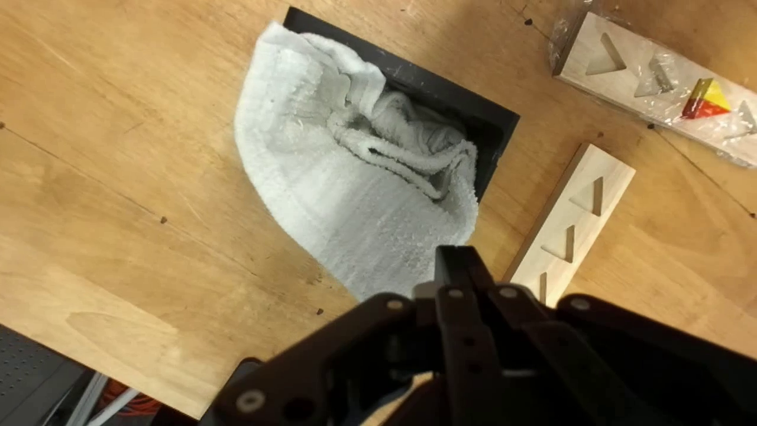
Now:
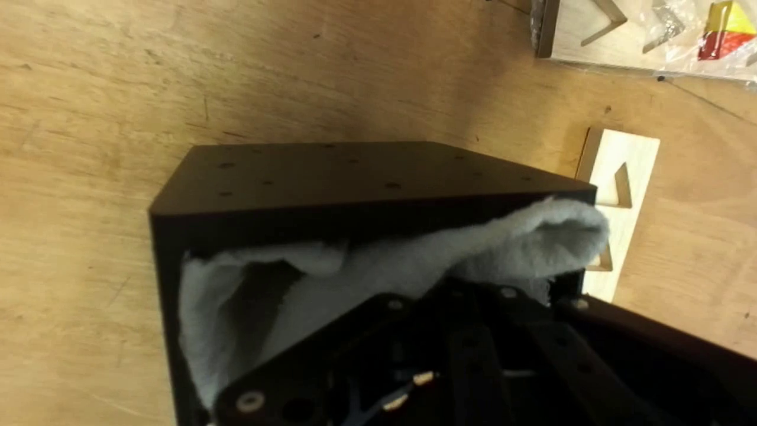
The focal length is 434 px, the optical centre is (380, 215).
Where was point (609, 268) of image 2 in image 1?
[569, 261]
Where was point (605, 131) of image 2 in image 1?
[591, 146]
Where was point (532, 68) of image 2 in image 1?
[547, 82]
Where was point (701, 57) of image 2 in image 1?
[683, 115]
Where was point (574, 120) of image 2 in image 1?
[571, 133]
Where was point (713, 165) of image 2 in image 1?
[684, 216]
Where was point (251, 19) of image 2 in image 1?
out of view
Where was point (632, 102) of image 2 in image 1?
[622, 136]
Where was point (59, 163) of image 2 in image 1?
[224, 33]
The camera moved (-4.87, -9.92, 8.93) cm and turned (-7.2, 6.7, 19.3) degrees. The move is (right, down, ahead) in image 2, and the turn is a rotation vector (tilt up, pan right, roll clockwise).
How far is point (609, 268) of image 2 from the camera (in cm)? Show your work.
Same point in image 1: (569, 261)
Lens distortion: small
Corrected for the turn = (569, 261) rotated by (7.2, -6.7, -19.3) degrees = (508, 152)
Disparity in y = 152 - 268 = -116 px
Pixels from centre = 152 - 215 = -63 px
Depth = (focal length * move down - pixels from centre * move ahead) / disparity = (434 * (-9.92) - (-63) * 8.93) / (-116) = (-4305.28 - (-562.59)) / (-116) = -3742.69 / (-116) = 32.3 cm
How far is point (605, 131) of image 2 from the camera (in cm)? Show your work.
Same point in image 1: (591, 146)
Lens distortion: small
Corrected for the turn = (591, 146) rotated by (7.2, -6.7, -19.3) degrees = (496, 36)
Disparity in x = 496 - 605 = -109 px
Pixels from centre = 496 - 380 = 116 px
Depth = (focal length * move right - pixels from centre * move ahead) / disparity = (434 * (-4.87) - 116 * 8.93) / (-109) = (-2113.58 - 1035.88) / (-109) = -3149.46 / (-109) = 28.9 cm
